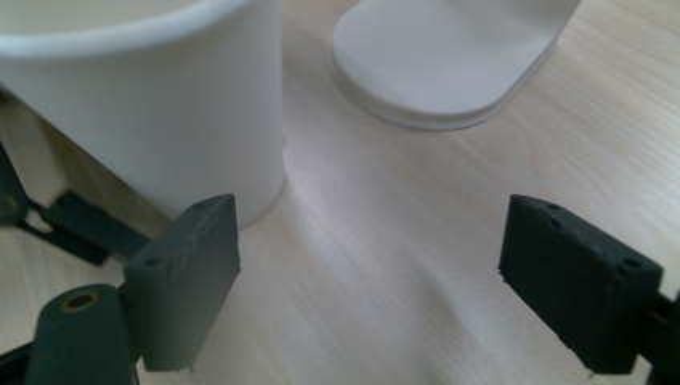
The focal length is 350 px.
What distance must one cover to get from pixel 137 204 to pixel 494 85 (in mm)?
201

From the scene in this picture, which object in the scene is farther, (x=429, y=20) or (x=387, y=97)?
(x=429, y=20)

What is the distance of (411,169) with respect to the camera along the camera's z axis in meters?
0.178

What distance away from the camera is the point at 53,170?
164 millimetres

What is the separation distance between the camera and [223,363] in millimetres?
127

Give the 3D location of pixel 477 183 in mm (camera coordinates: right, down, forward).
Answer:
(70, -4, 177)

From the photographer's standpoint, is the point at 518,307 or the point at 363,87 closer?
the point at 518,307

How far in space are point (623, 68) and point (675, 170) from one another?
8.3cm

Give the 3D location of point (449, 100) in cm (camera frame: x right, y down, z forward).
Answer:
(6.2, -5.1, 19.4)

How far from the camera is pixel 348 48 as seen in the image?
20.5 cm

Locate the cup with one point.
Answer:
[151,103]

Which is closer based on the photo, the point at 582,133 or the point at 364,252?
the point at 364,252

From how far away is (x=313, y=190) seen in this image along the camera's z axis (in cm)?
16.6

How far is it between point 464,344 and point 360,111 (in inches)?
4.93

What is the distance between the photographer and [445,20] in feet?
0.755

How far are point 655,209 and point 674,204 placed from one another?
0.043ft

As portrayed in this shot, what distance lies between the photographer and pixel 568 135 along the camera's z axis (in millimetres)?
201

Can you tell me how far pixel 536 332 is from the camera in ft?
0.465
